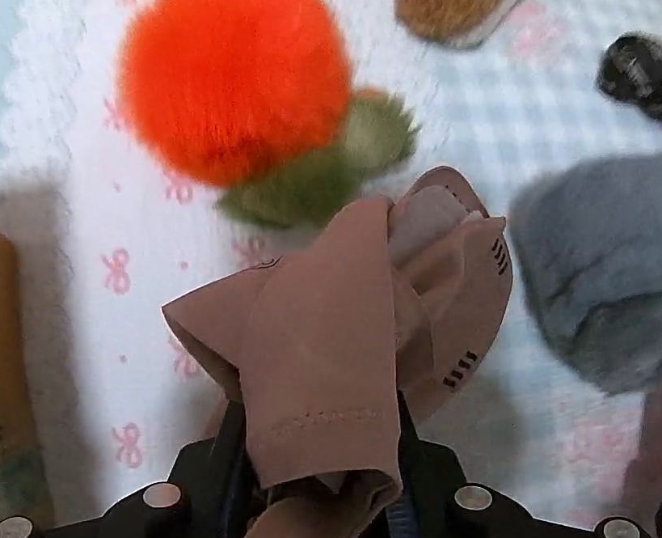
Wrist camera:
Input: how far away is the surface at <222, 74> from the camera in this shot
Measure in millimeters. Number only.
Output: 119
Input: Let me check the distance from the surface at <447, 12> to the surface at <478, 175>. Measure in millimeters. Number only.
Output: 62
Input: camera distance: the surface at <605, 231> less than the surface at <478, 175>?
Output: Yes.
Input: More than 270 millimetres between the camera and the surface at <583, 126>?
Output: No.
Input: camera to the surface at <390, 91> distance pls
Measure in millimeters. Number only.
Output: 181
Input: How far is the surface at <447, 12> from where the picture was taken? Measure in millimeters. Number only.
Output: 159
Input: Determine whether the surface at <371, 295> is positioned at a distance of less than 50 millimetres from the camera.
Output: No.
